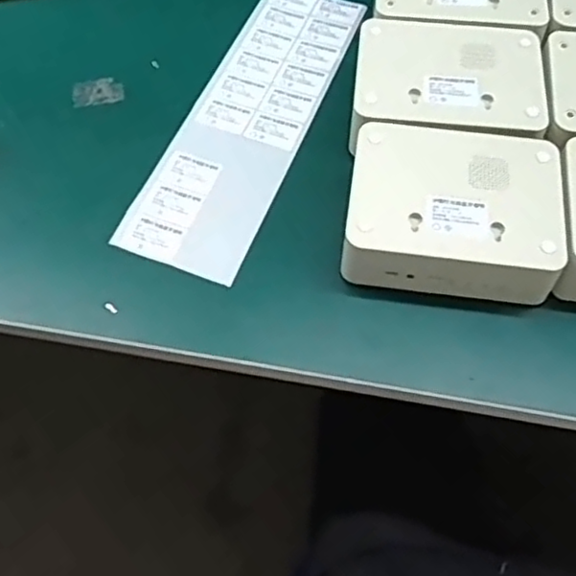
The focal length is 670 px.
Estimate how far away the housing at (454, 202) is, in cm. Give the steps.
Edge pixels: (346, 215), (565, 215)
Real span ≈ 15.2 cm
Span in the image = 565 - 346 = 219 px
Depth = focal length × real span / span in the image = 670 × 15.2 / 219 = 46.5 cm
